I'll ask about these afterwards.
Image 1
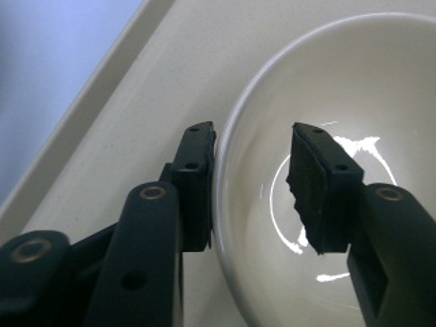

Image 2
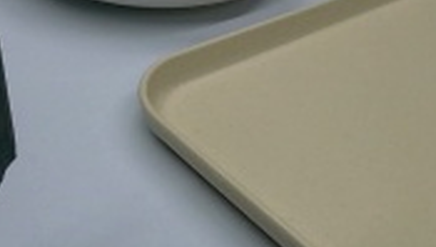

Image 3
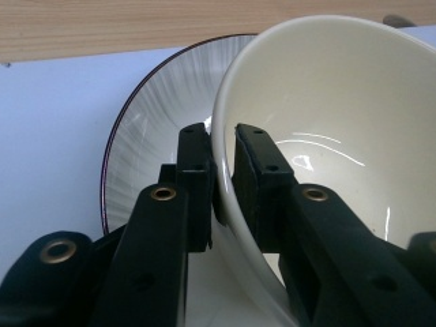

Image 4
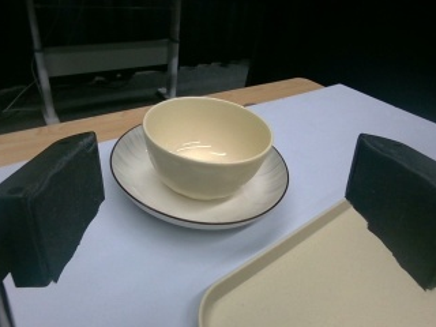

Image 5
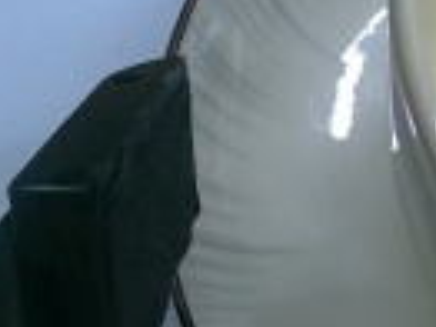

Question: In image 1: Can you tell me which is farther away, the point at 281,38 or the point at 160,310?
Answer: the point at 281,38

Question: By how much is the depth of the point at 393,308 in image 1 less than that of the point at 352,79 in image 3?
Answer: 0.068m

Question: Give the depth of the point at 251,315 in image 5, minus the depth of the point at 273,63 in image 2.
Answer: -0.130m

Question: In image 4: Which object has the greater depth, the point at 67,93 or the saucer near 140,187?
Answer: the point at 67,93

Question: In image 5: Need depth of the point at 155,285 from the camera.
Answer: roughly 0.090m

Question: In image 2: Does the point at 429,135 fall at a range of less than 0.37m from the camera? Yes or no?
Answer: yes

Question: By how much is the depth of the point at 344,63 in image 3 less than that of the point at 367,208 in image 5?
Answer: 0.024m

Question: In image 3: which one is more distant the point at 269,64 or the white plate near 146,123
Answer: the white plate near 146,123

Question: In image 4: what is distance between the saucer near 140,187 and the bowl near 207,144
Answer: roughly 0.093m

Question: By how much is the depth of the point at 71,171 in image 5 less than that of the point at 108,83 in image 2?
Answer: 0.158m

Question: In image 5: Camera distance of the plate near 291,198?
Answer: roughly 0.139m

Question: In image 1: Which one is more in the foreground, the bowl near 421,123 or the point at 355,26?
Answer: the point at 355,26

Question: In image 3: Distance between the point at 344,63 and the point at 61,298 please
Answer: roughly 0.120m

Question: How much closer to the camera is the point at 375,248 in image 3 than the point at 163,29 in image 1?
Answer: 0.101m

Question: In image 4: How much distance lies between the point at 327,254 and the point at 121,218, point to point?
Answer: roughly 0.187m

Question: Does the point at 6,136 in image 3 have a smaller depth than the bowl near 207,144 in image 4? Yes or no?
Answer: yes

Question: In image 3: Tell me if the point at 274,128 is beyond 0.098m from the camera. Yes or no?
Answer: yes

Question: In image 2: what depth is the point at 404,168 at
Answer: roughly 0.197m

